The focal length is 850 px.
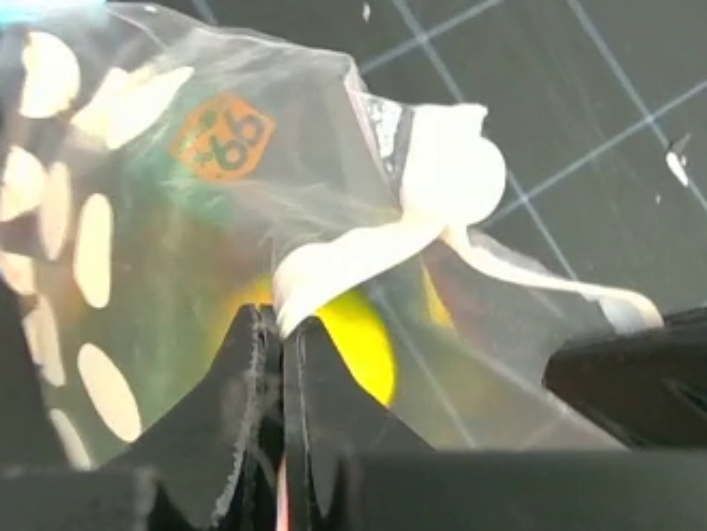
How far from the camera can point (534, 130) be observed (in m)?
0.490

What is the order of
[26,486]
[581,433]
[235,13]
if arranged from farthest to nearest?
[235,13]
[581,433]
[26,486]

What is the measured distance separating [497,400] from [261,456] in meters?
0.169

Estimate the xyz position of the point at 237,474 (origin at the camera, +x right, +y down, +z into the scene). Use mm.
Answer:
(-11, 19, 78)

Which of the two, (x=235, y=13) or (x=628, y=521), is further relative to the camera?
(x=235, y=13)

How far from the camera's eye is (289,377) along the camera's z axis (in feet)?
0.360

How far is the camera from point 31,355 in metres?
0.386

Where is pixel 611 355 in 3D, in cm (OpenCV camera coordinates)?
(6.5, 2.3, 21.9)

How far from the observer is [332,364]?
11.4 cm

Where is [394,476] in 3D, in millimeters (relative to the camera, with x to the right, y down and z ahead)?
(2, 9, 35)

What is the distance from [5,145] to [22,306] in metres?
0.082

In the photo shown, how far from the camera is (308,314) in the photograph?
0.136 metres

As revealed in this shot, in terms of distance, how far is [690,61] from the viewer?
53.3 centimetres

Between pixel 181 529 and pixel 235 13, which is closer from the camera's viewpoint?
pixel 181 529

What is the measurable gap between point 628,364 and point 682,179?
0.332m

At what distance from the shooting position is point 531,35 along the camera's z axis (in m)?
0.502

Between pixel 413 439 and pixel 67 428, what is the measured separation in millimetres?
330

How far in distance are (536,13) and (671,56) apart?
9.3 cm

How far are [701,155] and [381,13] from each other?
214 mm

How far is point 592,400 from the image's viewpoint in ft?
0.755

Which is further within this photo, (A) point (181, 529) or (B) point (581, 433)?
(B) point (581, 433)

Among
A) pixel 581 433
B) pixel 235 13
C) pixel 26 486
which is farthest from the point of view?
pixel 235 13

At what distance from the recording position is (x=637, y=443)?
227mm
